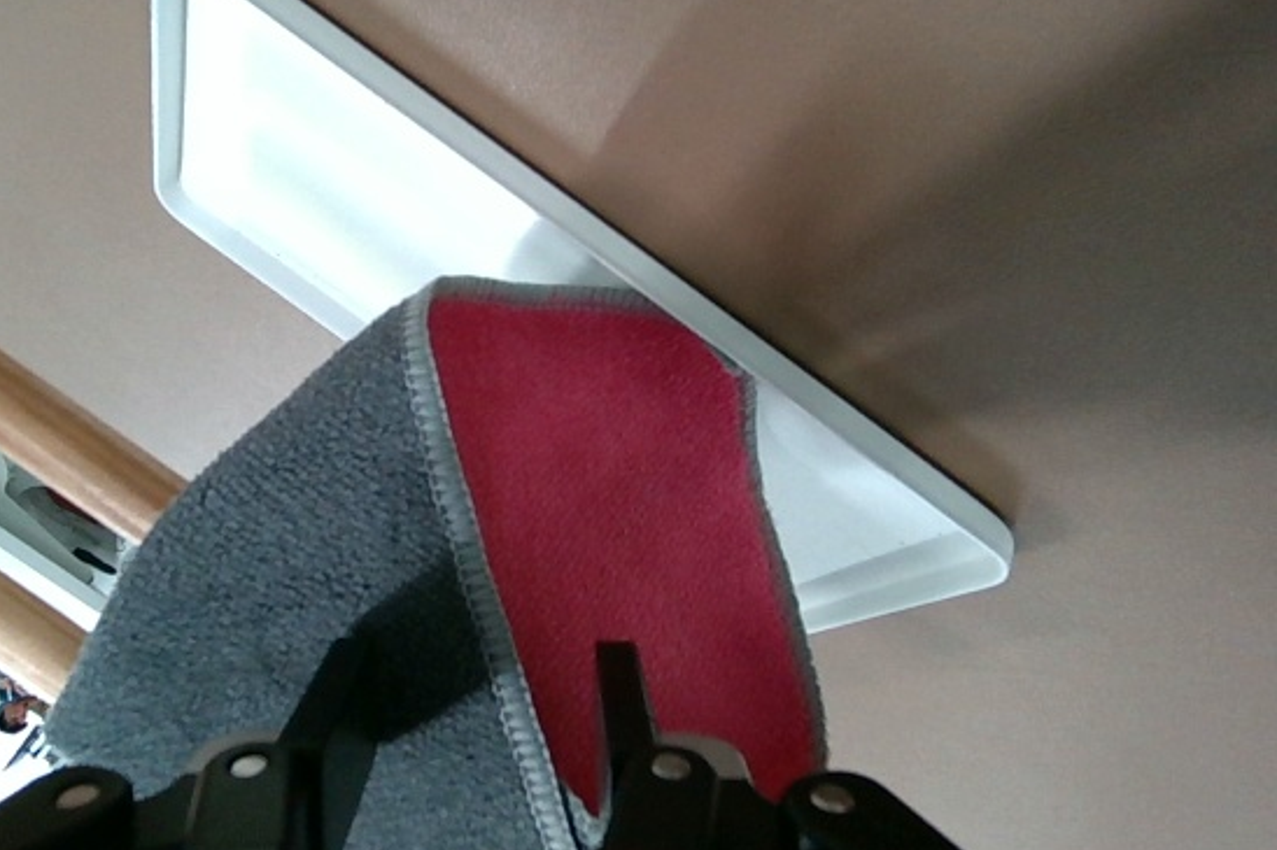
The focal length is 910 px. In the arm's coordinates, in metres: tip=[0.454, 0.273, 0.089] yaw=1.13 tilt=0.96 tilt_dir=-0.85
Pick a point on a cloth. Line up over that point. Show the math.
Cloth: pixel (250, 564)
Spot straight below the gripper: (482, 691)
Offset right in the image ≈ -0.042 m
Offset up in the image ≈ 0.021 m
Image right, in the arm's axes = (cos(yaw), sin(yaw)) = (cos(1.13), sin(1.13)) = (0.427, 0.904)
Image up, in the arm's axes = (-sin(yaw), cos(yaw)) = (-0.904, 0.427)
Move = offset right × image right + offset up × image up = -0.042 × (0.427, 0.904) + 0.021 × (-0.904, 0.427) = (-0.037, -0.029) m
Target = tip + move = (0.454, 0.273) + (-0.037, -0.029) = (0.417, 0.244) m
Length of the move = √((-0.037)² + (-0.029)²) = 0.047 m
Lined up before moving (within 0.02 m)? 0.047 ≥ 0.02, so no
